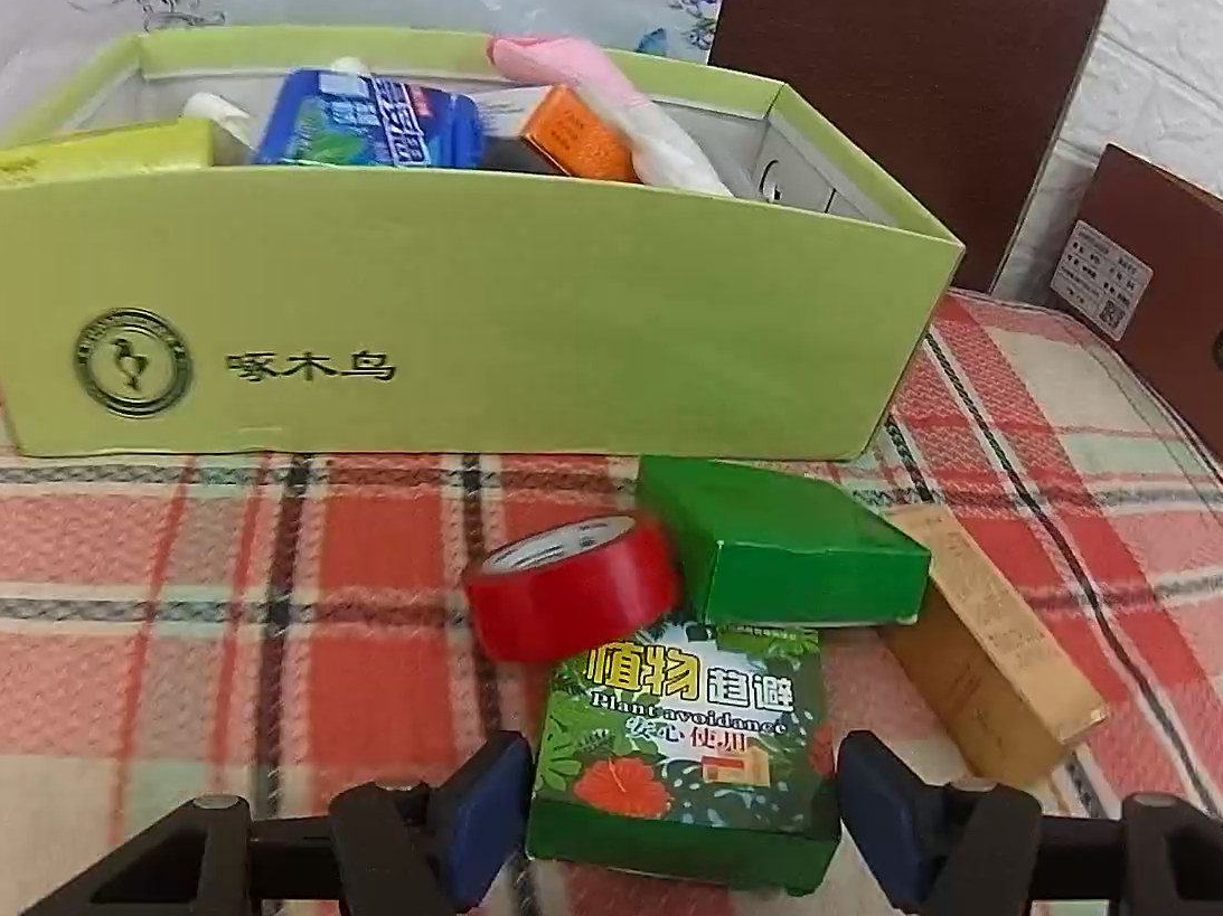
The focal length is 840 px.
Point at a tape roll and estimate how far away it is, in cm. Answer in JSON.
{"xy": [575, 589], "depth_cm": 15.6}
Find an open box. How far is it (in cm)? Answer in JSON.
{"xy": [474, 315], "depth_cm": 20.1}
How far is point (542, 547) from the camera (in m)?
0.174
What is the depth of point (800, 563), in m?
0.172
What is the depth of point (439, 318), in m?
0.199
